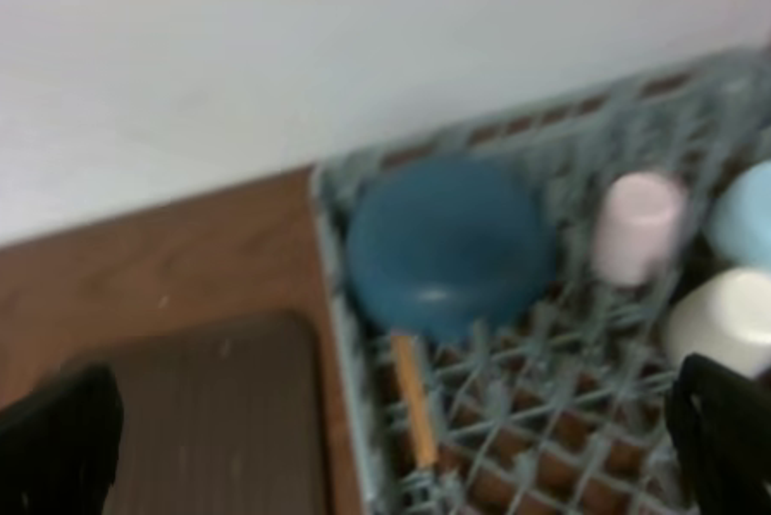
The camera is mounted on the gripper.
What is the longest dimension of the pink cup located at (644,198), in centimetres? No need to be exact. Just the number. 11
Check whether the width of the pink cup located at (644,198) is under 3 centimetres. No
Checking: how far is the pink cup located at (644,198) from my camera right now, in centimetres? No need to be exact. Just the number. 47
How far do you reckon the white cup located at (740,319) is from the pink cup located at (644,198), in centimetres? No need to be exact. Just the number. 13
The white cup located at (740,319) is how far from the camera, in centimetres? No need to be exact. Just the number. 38
